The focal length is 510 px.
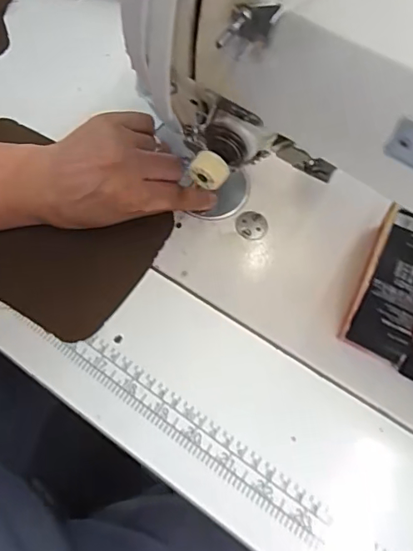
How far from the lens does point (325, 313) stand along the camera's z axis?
1.238 ft

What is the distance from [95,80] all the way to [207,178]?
0.247 m

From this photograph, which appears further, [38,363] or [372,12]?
[38,363]

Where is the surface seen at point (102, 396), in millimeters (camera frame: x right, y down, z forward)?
(-68, 74, 344)

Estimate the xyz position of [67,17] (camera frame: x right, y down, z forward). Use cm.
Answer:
(-14.6, -27.1, 49.0)

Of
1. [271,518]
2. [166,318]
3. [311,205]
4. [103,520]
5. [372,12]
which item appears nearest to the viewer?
[372,12]

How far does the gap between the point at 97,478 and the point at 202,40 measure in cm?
69.6

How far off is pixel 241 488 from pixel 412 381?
130 millimetres

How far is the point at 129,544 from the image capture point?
1.622ft

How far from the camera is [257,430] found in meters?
0.343

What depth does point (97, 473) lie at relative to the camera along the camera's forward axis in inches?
31.00

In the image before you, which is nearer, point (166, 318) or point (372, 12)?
point (372, 12)

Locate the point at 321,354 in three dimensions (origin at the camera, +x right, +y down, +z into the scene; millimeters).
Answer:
(77, 49, 364)

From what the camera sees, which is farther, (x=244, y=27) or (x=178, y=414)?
(x=178, y=414)

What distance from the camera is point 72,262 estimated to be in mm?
378

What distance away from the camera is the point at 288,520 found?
1.063 ft

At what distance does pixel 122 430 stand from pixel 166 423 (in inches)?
1.09

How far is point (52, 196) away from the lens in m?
0.350

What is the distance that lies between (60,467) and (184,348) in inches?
20.45

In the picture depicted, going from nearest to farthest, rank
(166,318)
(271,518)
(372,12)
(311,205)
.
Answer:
(372,12), (271,518), (166,318), (311,205)

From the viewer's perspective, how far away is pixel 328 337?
0.369 meters

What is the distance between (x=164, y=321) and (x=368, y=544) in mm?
173

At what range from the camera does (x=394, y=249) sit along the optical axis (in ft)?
1.175
